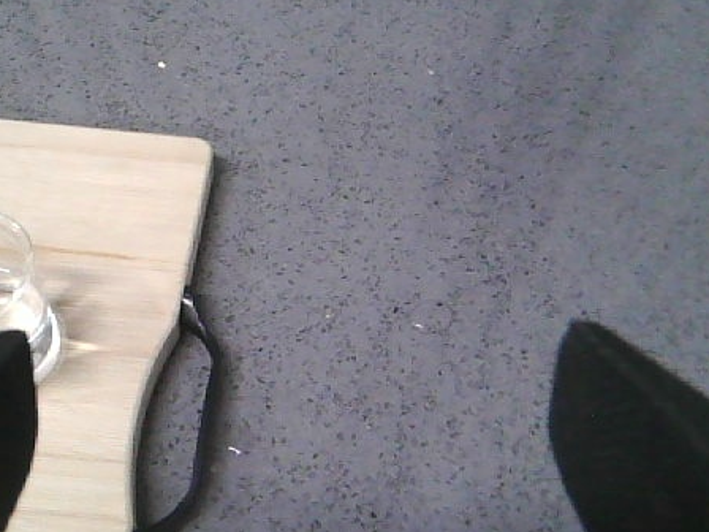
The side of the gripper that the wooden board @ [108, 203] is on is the left.
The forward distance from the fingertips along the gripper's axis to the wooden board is 8.9 in.
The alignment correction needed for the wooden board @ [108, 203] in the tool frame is 3.4 in to the left and 2.6 in down.
